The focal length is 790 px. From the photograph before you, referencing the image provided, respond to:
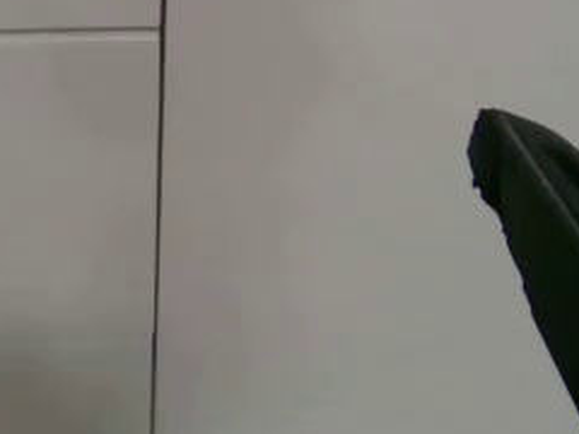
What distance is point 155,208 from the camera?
41.3 centimetres

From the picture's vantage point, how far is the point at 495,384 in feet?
2.080

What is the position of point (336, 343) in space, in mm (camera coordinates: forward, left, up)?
(554, -28, -84)

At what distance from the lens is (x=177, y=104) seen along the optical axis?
0.358 metres

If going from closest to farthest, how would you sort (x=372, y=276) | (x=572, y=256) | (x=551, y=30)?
1. (x=572, y=256)
2. (x=551, y=30)
3. (x=372, y=276)

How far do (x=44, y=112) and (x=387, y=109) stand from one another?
0.161 meters

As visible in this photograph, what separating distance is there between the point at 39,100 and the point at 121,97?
38 mm

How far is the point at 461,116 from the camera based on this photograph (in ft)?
1.309

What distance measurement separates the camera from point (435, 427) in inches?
26.93

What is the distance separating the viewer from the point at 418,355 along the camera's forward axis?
58.1cm

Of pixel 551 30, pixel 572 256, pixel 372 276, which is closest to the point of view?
pixel 572 256

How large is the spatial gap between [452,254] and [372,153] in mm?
110

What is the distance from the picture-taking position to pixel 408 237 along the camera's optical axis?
469mm

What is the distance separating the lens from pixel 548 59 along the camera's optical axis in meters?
0.378

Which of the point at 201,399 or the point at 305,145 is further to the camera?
the point at 201,399

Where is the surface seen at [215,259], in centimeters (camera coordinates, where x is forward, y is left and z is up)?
(45.7, 4.4, -2.4)

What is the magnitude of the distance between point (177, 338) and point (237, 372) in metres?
0.065

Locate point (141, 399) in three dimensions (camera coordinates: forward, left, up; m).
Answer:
(0.581, 0.110, -0.134)

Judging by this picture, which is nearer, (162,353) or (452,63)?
(452,63)

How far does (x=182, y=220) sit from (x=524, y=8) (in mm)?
194

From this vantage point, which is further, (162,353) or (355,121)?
(162,353)

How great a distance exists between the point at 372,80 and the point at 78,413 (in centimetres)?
35.9

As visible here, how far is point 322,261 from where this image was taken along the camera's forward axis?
475 millimetres
